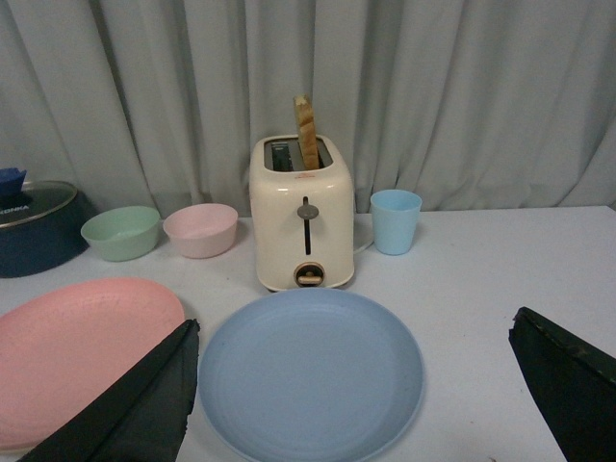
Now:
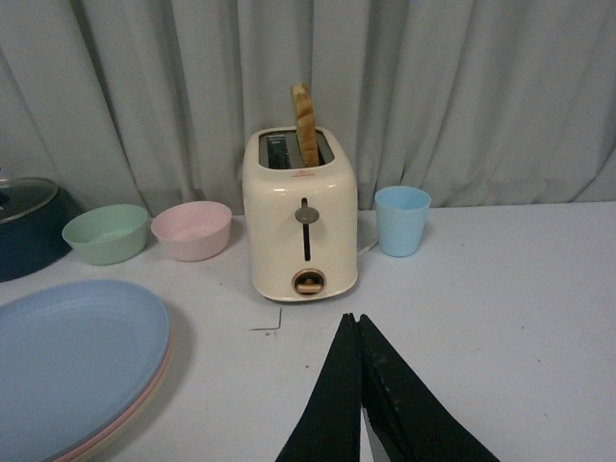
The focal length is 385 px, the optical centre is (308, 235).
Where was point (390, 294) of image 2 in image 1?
[384, 287]
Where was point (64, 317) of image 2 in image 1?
[85, 306]
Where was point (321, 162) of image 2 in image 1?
[321, 165]
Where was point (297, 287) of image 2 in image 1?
[299, 279]
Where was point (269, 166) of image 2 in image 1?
[274, 169]
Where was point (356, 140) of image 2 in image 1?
[353, 146]
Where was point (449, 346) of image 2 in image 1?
[437, 332]
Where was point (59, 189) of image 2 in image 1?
[77, 191]
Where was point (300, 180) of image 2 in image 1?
[302, 181]
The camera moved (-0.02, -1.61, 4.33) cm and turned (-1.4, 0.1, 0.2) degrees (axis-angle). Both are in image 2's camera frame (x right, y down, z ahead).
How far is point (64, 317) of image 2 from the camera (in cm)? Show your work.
Match in image 1: (85, 306)
Lens distortion: small
Without the rotation = (85, 306) rotated by (1.4, -0.1, -0.2) degrees = (85, 297)
Shift in x = 85 − 64 = 21 px
Pixels from centre = 85 − 308 = -223 px
Depth = (focal length × move right − pixels from centre × move ahead) ÷ shift = (385 × (-0.02) − (-223) × 4.33) ÷ 21 = (-7.7 − (-965.59)) ÷ 21 = 957.89 ÷ 21 = 45.6 cm
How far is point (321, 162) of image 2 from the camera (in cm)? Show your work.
Match in image 1: (321, 165)
Lens distortion: small
Without the rotation = (321, 165) rotated by (1.4, -0.1, -0.2) degrees = (320, 155)
Shift in y = 155 − 162 = -7 px, too small to triangulate
Depth ≈ 47.2 cm
